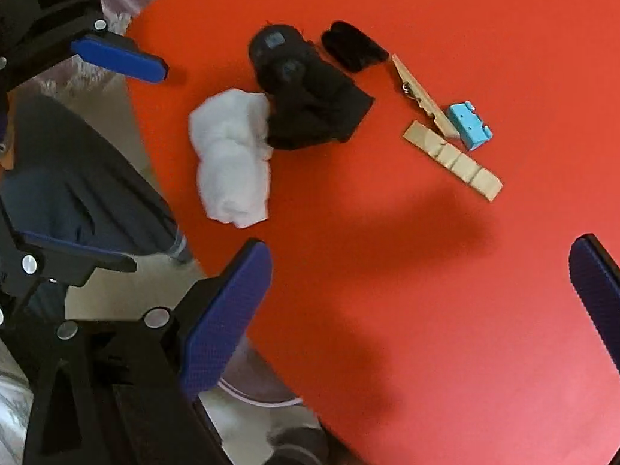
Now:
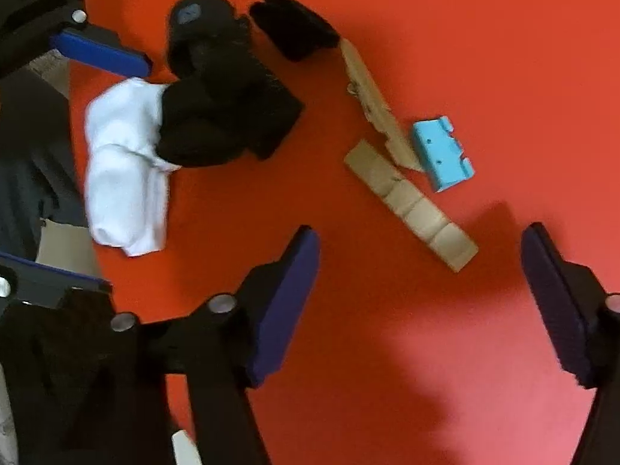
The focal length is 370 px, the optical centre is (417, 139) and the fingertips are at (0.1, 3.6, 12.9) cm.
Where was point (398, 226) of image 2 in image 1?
[448, 173]
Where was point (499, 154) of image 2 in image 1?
[510, 122]
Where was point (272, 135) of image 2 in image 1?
[356, 121]
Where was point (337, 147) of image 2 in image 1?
[397, 127]
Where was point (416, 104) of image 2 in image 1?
[447, 93]
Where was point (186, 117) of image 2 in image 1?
[298, 112]
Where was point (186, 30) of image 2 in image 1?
[275, 52]
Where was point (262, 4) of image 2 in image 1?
[330, 32]
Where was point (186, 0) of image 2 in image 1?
[267, 30]
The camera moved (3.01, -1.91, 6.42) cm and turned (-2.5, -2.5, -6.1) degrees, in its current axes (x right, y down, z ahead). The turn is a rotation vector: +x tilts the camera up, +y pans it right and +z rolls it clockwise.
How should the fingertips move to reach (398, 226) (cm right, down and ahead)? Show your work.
Same point in image 1: (448, 173)
Lens distortion: small
Corrected for the turn = (448, 173) rotated by (2.5, 2.5, 6.1) degrees = (461, 161)
Shift in y = 161 − 226 = -65 px
Pixels from centre = 161 − 139 = 22 px
Depth = (focal length × move down − pixels from centre × move ahead) / shift = (370 × (-1.91) − 22 × 6.42) / (-65) = (-706.7 − 141.24) / (-65) = -847.94 / (-65) = 13.0 cm
Right of the camera = (x − centre x) × depth / focal length = (398 − 417) × 13.0 / 370 = -0.7 cm
Down from the camera = (y − centre y) × depth / focal length = (226 − 139) × 13.0 / 370 = 3.1 cm
From the fingertips = (right, down, depth) − fingertips = (-0.7, 3.1, 13.0) − (0.1, 3.6, 12.9) = (-0.8, -0.5, 0.1) cm
Between the fingers? yes
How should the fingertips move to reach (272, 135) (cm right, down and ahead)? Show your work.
Same point in image 1: (356, 121)
Lens distortion: small
Corrected for the turn = (356, 121) rotated by (2.5, 2.5, 6.1) degrees = (375, 99)
Shift in x = 375 − 272 = 103 px
Pixels from centre = 375 − 417 = -42 px
Depth = (focal length × move right − pixels from centre × move ahead) / shift = (370 × 3.01 − (-42) × 6.42) / 103 = (1113.7 − (-269.64)) / 103 = 1383.34 / 103 = 13.4 cm
Right of the camera ≈ -5.6 cm
Down from the camera ≈ -0.2 cm
From the fingertips = (right, down, depth) − fingertips = (-5.6, -0.2, 13.4) − (0.1, 3.6, 12.9) = (-5.7, -3.8, 0.5) cm
Between the fingers? no
